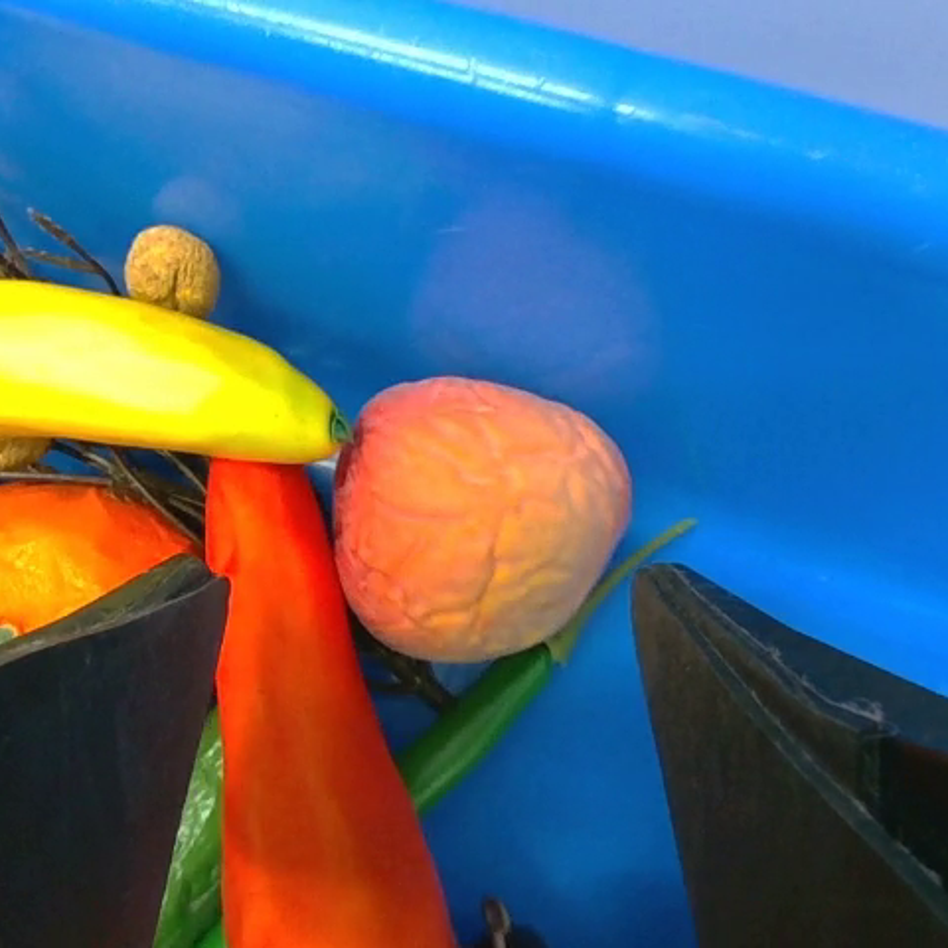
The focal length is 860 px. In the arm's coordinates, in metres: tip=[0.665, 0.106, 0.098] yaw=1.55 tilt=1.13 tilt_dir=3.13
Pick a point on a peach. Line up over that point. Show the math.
Peach: pixel (478, 520)
Where the gripper would land: (427, 585)
Gap right in the image ≈ 0.010 m
Gap up in the image ≈ 0.012 m
Image right, in the arm's axes = (cos(yaw), sin(yaw)) = (cos(1.55), sin(1.55)) = (0.021, 1.000)
Image up, in the arm's axes = (-sin(yaw), cos(yaw)) = (-1.000, 0.021)
Move = gap right · image right + gap up · image up = 0.010 · (0.021, 1.000) + 0.012 · (-1.000, 0.021) = (-0.012, 0.010) m
Target = tip + move = (0.665, 0.106) + (-0.012, 0.010) = (0.653, 0.116) m
Length of the move = √((-0.012)² + 0.010²) = 0.016 m
Already lined up (within 0.02 m)? 0.016 < 0.02, so yes
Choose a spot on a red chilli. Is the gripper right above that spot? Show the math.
Red chilli: pixel (301, 790)
Where the gripper would land: (427, 585)
Gap right in the image ≈ -0.022 m
Gap up in the image ≈ -0.038 m
Image right, in the arm's axes = (cos(yaw), sin(yaw)) = (cos(1.55), sin(1.55)) = (0.021, 1.000)
Image up, in the arm's axes = (-sin(yaw), cos(yaw)) = (-1.000, 0.021)
Move = gap right · image right + gap up · image up = -0.022 · (0.021, 1.000) + (-0.038) · (-1.000, 0.021) = (0.038, -0.023) m
Target = tip + move = (0.665, 0.106) + (0.038, -0.023) = (0.703, 0.083) m
Length of the move = √(0.038² + (-0.023)²) = 0.044 m
Lined up (within 0.02 m)? 0.044 ≥ 0.02, so no
